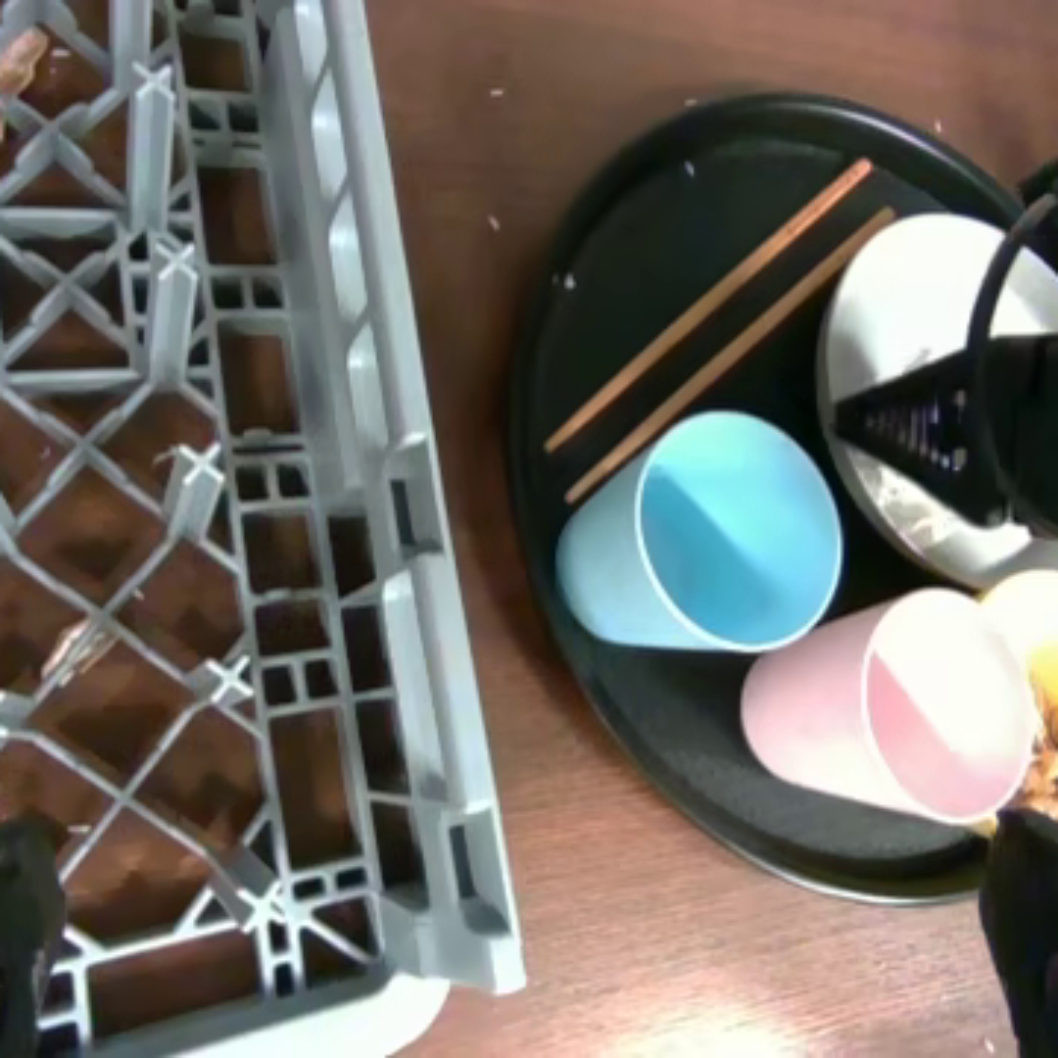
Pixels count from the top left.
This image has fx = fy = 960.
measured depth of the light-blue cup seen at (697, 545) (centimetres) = 36
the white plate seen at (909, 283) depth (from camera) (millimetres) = 461
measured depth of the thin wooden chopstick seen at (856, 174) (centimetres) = 47
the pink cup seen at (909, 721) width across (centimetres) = 10
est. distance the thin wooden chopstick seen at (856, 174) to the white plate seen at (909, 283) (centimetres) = 6
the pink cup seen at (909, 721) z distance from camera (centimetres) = 37
